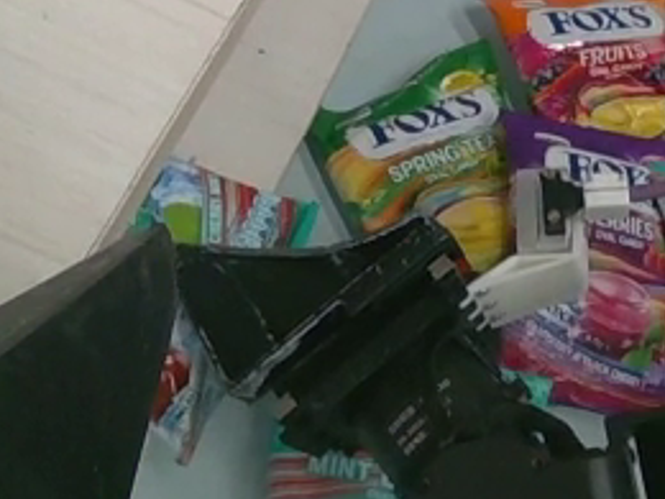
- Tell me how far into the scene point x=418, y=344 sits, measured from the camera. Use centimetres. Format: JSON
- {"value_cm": 38.1}
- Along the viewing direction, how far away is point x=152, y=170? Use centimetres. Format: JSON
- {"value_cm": 20.4}
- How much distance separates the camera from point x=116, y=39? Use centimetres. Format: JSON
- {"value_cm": 20.6}
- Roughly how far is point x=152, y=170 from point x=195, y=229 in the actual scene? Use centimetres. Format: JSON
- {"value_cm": 25.9}
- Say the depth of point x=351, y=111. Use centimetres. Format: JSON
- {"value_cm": 59.1}
